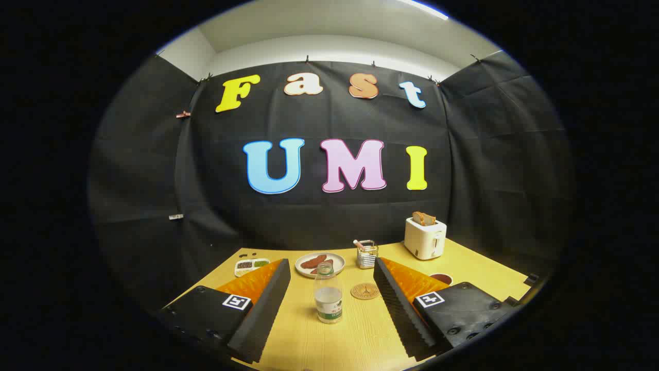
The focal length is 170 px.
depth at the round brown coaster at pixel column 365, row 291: 41.2 centimetres
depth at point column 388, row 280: 9.8 centimetres
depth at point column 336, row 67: 90.1 centimetres
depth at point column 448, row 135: 108.0 centimetres
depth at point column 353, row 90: 91.3 centimetres
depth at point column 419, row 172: 98.0 centimetres
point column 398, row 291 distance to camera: 8.2 centimetres
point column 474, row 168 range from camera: 90.0 centimetres
